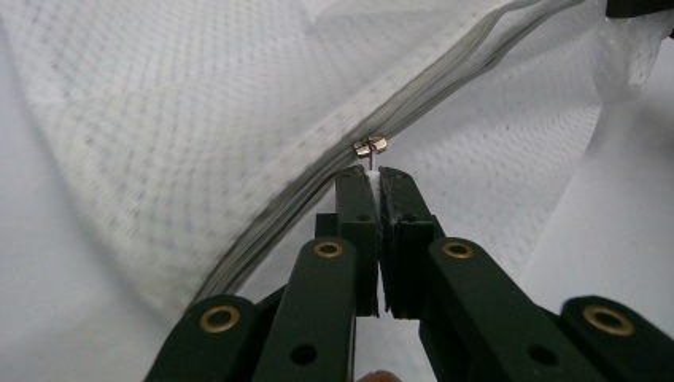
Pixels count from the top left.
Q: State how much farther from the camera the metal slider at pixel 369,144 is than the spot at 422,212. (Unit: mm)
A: About 30 mm
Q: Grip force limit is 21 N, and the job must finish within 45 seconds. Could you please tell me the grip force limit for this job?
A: 21 N
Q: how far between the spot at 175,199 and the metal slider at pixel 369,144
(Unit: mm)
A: About 64 mm
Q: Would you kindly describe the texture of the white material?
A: Mesh-like, with small holes
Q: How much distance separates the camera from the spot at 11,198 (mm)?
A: About 123 mm
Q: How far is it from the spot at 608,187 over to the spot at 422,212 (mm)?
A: About 191 mm
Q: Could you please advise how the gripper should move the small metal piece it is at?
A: Pull gently along the track
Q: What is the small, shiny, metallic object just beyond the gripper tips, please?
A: A zipper slider
